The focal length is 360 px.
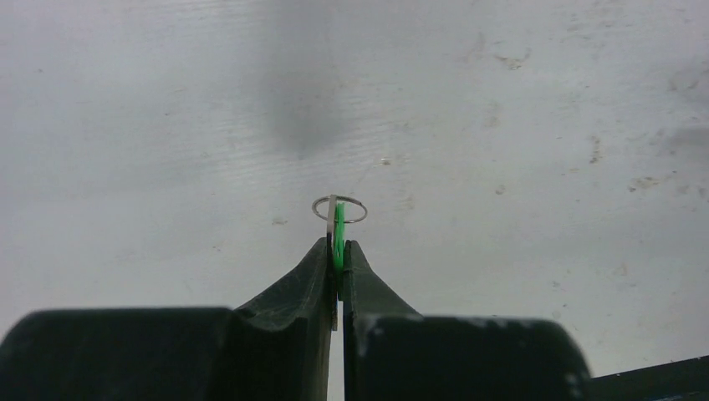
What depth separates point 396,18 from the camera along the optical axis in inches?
6.58

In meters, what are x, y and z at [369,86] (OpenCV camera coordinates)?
(0.009, -0.060, 0.182)

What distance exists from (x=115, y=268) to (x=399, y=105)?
0.194 meters

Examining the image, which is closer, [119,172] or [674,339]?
[119,172]

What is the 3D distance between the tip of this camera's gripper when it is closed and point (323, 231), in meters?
0.075

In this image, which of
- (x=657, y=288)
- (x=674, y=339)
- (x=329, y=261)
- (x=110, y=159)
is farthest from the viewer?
(x=674, y=339)

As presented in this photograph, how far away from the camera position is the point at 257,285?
0.784 feet

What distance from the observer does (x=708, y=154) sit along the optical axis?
231 mm

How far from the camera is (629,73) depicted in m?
0.196

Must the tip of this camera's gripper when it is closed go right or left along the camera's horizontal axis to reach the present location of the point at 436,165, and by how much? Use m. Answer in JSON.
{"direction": "right", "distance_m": 0.054}

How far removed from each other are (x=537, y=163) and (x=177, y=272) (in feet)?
0.760

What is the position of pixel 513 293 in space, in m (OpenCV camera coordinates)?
(0.123, 0.068, 0.276)

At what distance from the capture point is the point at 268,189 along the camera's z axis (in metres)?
0.204

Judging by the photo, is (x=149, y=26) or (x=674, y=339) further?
(x=674, y=339)

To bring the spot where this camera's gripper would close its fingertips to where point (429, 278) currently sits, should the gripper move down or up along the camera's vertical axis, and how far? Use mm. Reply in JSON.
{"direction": "down", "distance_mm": 35}

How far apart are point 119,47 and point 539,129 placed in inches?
8.57

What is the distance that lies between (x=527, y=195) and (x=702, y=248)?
6.77 inches

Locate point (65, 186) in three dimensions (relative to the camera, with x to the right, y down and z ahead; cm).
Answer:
(-15.1, -1.0, 18.8)

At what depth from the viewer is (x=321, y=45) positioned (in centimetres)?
16.9

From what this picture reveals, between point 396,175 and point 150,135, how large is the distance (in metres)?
0.131

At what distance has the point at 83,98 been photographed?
16.8 cm

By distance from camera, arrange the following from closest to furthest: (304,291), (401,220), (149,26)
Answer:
(304,291)
(149,26)
(401,220)

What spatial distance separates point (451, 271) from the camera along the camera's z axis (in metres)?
0.255

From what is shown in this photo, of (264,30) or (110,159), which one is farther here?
(110,159)

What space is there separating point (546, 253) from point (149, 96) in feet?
0.871

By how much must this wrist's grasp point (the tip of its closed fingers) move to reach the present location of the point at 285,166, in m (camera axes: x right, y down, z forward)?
(-0.032, -0.038, 0.049)

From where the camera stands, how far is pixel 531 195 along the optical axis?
23.0 cm
